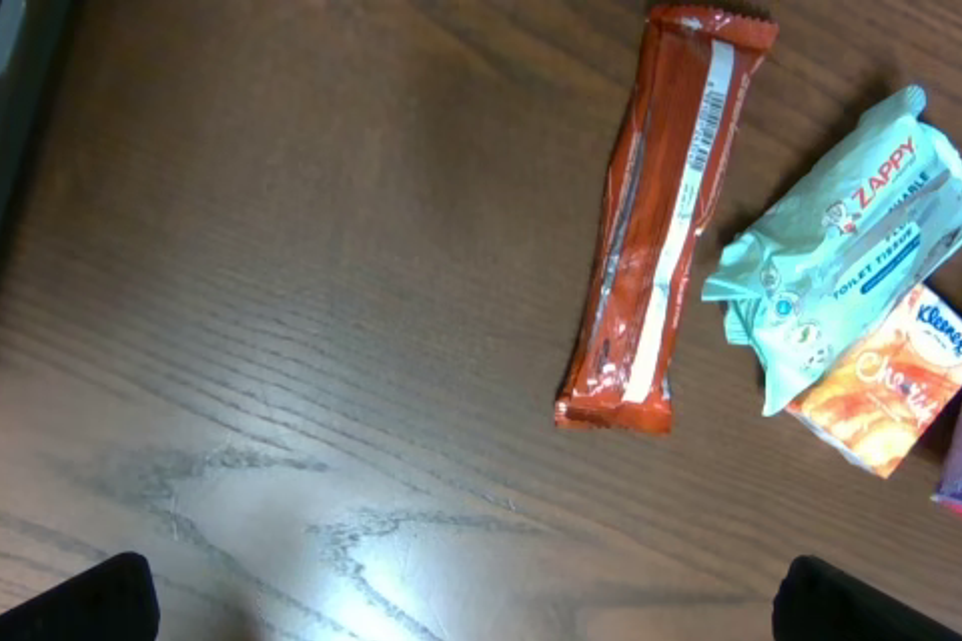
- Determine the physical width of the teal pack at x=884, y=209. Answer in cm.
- 6.1 centimetres
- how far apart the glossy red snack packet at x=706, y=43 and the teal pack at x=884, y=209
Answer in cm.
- 9.6 centimetres
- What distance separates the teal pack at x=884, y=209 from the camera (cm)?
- 25.3 centimetres
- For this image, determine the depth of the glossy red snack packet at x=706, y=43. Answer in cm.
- 25.4 centimetres
